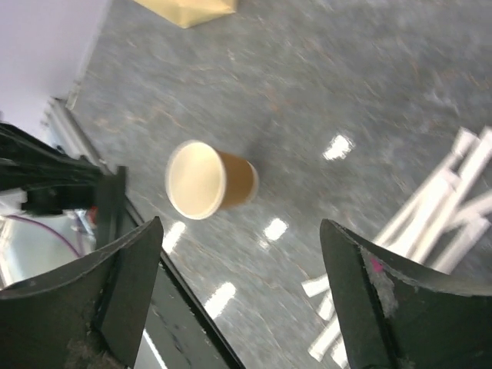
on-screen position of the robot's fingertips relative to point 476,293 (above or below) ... above
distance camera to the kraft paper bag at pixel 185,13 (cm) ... 43.7
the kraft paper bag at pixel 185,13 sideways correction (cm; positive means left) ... 8.2
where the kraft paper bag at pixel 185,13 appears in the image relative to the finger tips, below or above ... above
